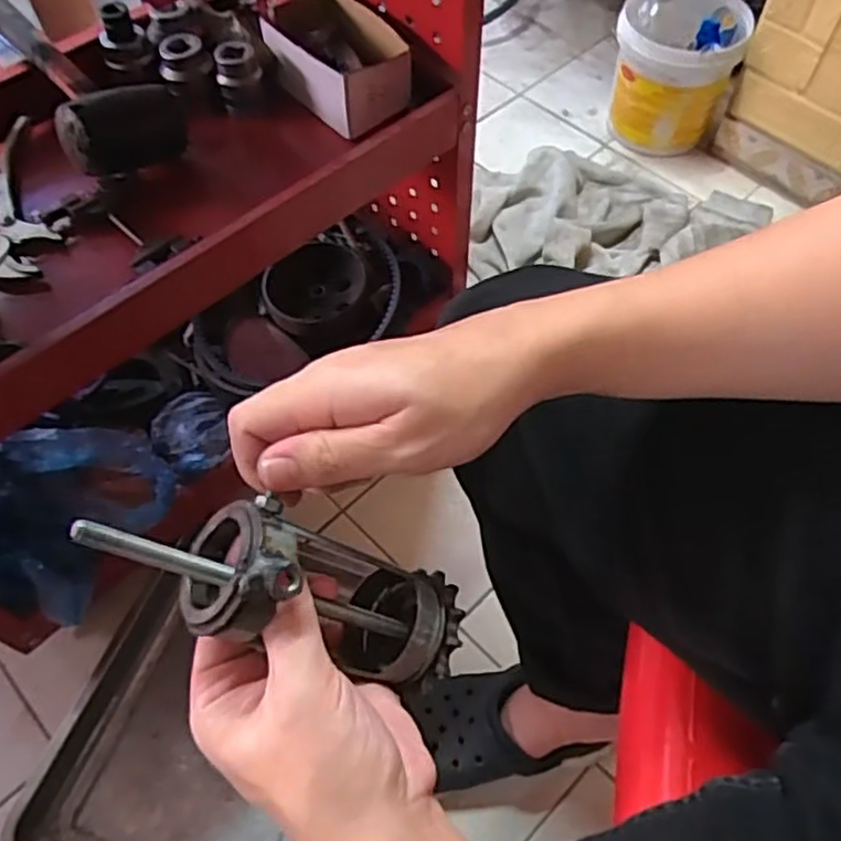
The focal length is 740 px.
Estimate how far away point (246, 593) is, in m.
0.256
